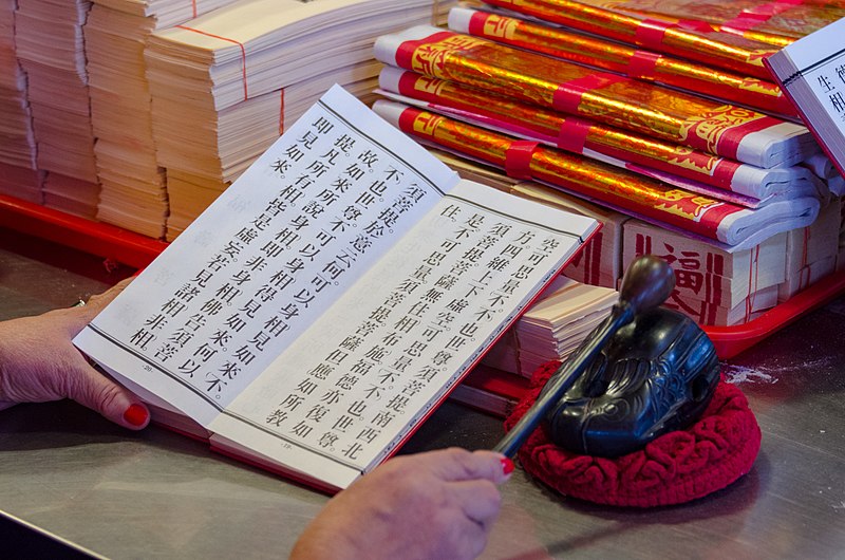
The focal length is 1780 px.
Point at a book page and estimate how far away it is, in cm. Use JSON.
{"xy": [267, 258], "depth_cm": 92.2}
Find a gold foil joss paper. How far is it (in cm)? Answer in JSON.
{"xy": [602, 181], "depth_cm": 97.6}
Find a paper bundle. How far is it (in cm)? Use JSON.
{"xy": [599, 95], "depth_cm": 99.3}
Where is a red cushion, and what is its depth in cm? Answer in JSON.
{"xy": [653, 463], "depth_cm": 81.4}
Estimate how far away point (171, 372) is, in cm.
87.5
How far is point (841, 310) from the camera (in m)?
1.02
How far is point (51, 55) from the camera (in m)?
1.08
